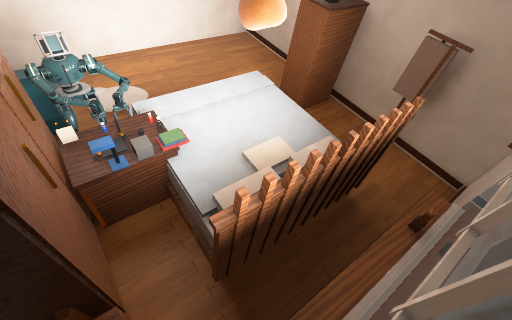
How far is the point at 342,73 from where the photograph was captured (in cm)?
436.5

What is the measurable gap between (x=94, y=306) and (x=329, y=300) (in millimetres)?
1458

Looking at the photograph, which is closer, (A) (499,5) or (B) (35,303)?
(B) (35,303)

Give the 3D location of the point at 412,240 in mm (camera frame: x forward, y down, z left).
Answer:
(2001, 623, -1211)

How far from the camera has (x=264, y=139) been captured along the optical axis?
9.229 ft

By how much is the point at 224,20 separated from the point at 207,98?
10.729 ft

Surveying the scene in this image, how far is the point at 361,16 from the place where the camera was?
11.641 feet

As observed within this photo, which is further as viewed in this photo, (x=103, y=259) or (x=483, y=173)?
(x=483, y=173)

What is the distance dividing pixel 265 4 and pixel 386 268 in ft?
6.427

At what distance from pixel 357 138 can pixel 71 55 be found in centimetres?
249.9

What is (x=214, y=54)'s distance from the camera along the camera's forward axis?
5.118 metres

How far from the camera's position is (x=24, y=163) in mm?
1218

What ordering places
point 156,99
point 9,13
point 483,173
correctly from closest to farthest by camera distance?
point 156,99 < point 483,173 < point 9,13

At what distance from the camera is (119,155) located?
2257 mm

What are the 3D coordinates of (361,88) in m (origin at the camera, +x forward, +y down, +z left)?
(4.187, -1.158, -1.709)

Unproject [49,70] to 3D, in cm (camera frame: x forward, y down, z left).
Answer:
(220.0, -76.2, 175.7)

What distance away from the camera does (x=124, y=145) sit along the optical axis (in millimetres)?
2306

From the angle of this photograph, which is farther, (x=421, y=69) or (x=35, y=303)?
(x=421, y=69)

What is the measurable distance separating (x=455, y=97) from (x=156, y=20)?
15.902 feet

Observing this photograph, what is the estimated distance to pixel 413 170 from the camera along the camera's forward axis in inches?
147.96

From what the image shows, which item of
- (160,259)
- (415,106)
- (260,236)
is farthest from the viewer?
(160,259)

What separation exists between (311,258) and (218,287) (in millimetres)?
980

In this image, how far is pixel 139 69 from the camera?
14.529 feet
